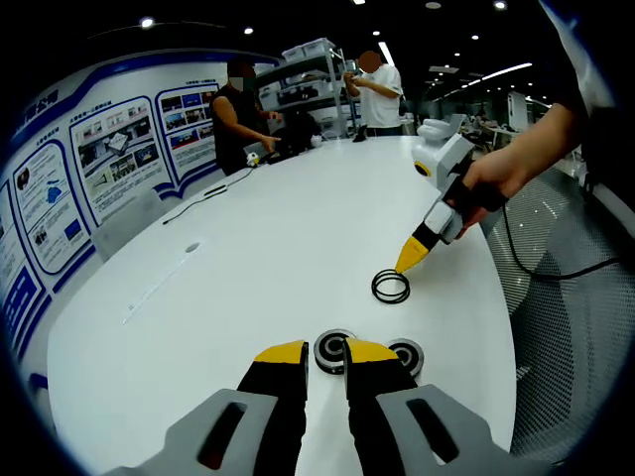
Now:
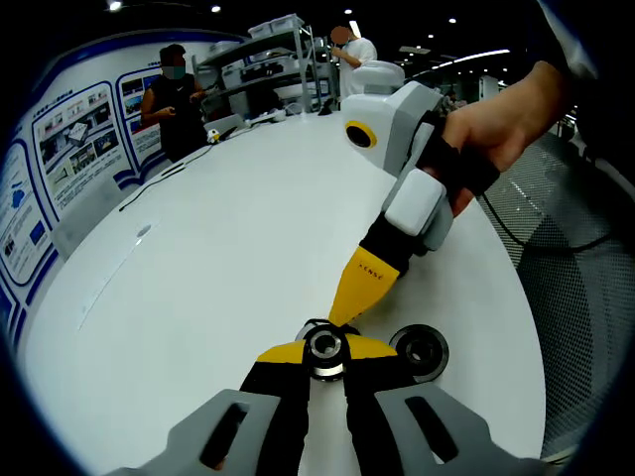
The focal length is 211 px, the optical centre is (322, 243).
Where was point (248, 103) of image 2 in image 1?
[285, 125]
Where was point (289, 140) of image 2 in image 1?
[324, 170]
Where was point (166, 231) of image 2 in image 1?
[214, 250]
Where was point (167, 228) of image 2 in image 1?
[214, 247]
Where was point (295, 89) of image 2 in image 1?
[329, 112]
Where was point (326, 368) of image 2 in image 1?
[335, 360]
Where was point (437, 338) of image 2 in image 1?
[417, 348]
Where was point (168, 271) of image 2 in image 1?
[217, 284]
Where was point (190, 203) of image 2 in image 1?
[235, 227]
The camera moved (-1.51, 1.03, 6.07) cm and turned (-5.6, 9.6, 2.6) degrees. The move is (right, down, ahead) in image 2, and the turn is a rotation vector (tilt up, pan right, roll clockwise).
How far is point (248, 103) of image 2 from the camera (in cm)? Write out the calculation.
In image 1: (285, 125)
Lens distortion: too large to triangulate
Depth ≈ 239.1 cm
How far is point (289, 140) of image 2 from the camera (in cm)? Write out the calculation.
In image 1: (324, 170)
Lens distortion: too large to triangulate
Depth ≈ 64.4 cm
